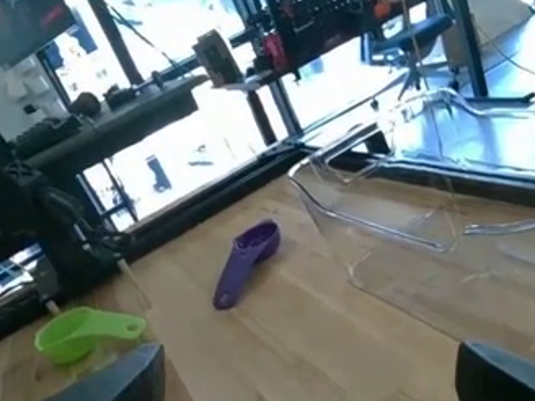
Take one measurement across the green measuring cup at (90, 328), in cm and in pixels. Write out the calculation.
Actual span ≈ 10.5 cm
Opposite edges: (36, 349), (128, 314)
Apparent span = √((128 − 36)² + (349 − 314)²) = 98 px
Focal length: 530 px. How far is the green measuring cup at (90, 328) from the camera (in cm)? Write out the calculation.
Depth = focal length × actual span / apparent span = 530 × 10.5 / 98 = 56.8 cm
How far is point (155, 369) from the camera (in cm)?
9.7
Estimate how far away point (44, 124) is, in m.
1.181
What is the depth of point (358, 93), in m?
3.530
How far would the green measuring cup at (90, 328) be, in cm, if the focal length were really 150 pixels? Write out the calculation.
Depth = focal length × actual span / apparent span = 150 × 10.5 / 98 = 16.1 cm
